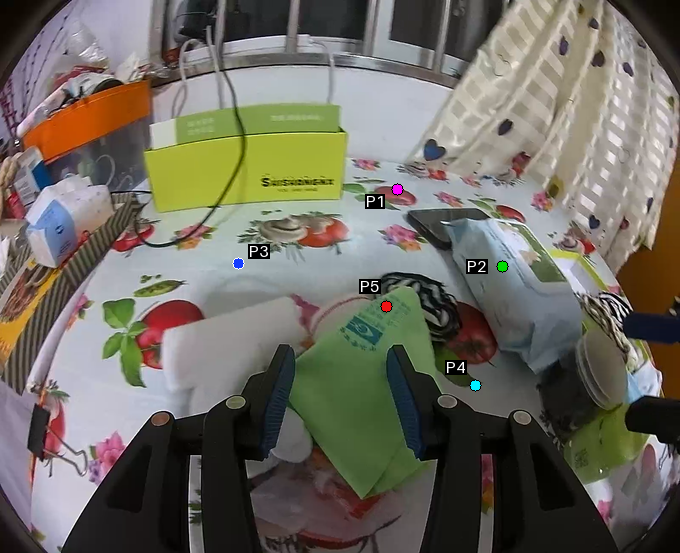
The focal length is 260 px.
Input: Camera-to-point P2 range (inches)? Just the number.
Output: 7.1
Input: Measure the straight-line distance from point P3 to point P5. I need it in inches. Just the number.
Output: 6.2
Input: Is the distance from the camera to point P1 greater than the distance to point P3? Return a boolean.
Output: True
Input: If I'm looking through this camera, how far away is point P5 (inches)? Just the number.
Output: 5.6
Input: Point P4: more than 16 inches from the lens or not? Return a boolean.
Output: False
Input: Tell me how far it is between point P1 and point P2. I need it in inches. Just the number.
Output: 10.4
